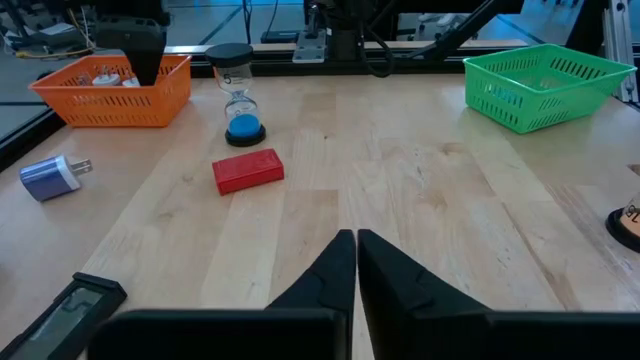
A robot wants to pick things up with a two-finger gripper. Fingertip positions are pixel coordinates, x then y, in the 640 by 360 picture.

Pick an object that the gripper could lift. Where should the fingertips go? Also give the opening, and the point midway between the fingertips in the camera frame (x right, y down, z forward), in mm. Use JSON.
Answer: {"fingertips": [[19, 199], [107, 168]], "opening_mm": 72, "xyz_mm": [-240, -1, 301]}

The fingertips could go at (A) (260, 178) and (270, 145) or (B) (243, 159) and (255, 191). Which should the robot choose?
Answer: B

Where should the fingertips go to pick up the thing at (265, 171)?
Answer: [[205, 194], [293, 167]]

